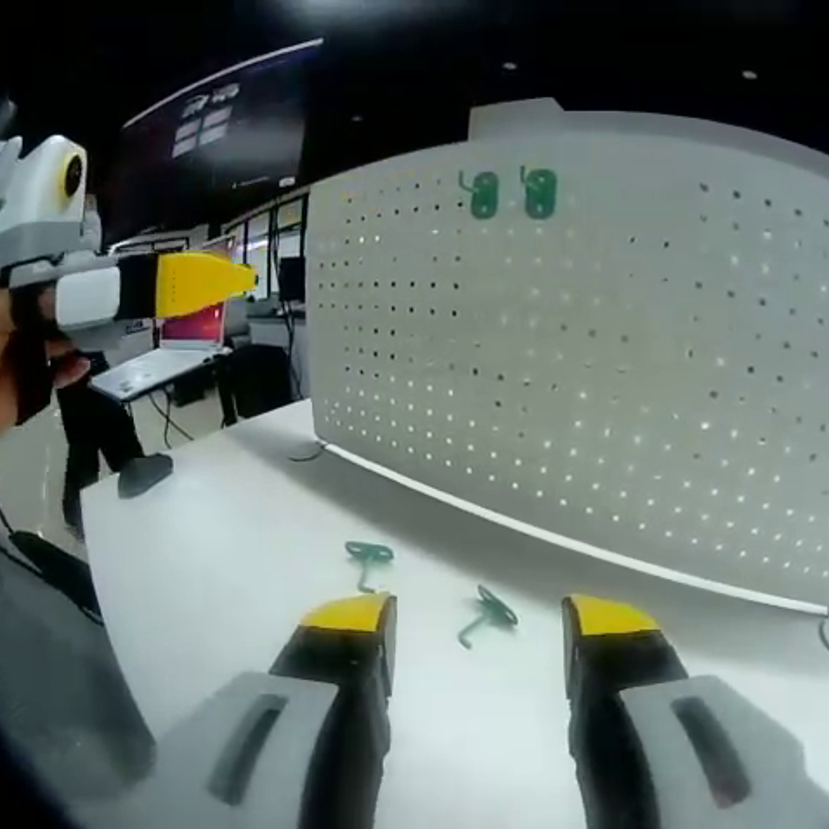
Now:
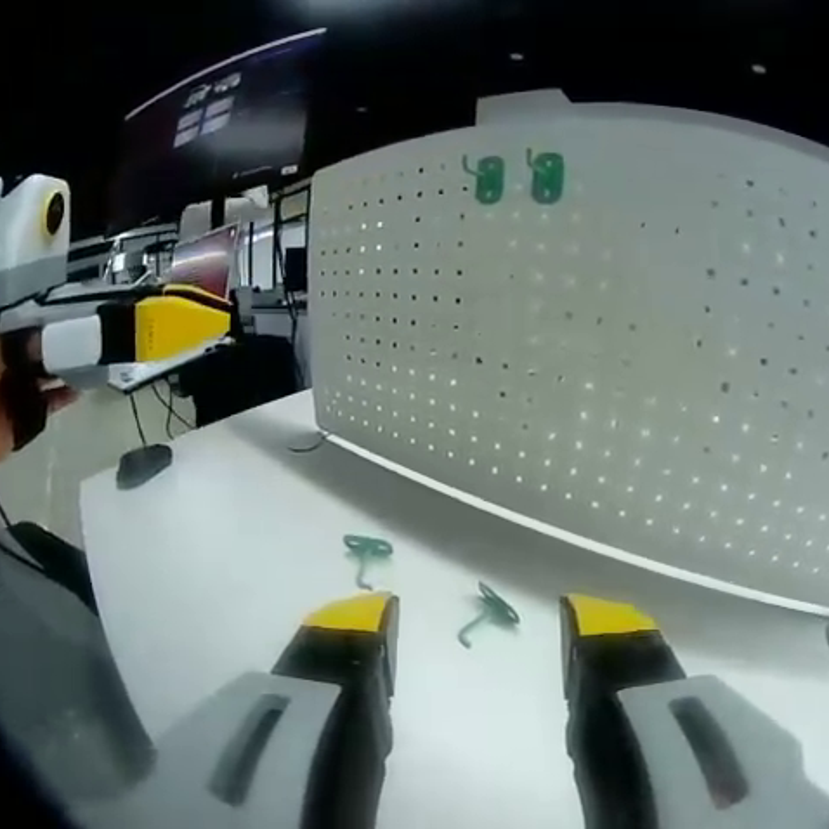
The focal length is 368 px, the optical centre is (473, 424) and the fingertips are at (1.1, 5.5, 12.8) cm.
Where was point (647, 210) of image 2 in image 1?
[638, 224]
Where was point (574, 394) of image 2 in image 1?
[569, 403]
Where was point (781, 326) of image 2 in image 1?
[768, 336]
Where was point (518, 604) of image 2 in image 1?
[517, 606]
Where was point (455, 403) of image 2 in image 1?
[452, 413]
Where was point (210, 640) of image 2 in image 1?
[211, 646]
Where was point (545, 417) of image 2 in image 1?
[540, 425]
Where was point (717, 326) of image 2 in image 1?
[706, 337]
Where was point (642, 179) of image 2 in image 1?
[633, 194]
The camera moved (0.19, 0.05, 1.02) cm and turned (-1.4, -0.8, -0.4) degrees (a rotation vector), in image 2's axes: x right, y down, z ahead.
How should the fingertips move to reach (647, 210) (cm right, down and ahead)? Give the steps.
In image 1: (638, 224)
Lens distortion: too large to triangulate
Estimated depth ≈ 20.7 cm
Right of the camera ≈ 12.3 cm
Down from the camera ≈ -15.2 cm
Offset = (right, down, depth) - fingertips = (12.3, -15.2, 20.7) - (1.1, 5.5, 12.8) = (11.2, -20.7, 7.9) cm
Between the fingers? no
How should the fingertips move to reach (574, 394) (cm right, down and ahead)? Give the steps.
In image 1: (569, 403)
Lens distortion: small
Without the rotation = (569, 403) rotated by (1.4, 0.8, 0.4) degrees = (575, 395)
Disparity in x = 575 - 574 = 1 px, too small to triangulate
Estimated depth ≈ 28.6 cm
Right of the camera ≈ 8.1 cm
Down from the camera ≈ -2.4 cm
Offset = (right, down, depth) - fingertips = (8.1, -2.4, 28.6) - (1.1, 5.5, 12.8) = (7.0, -7.9, 15.8) cm
Between the fingers? no
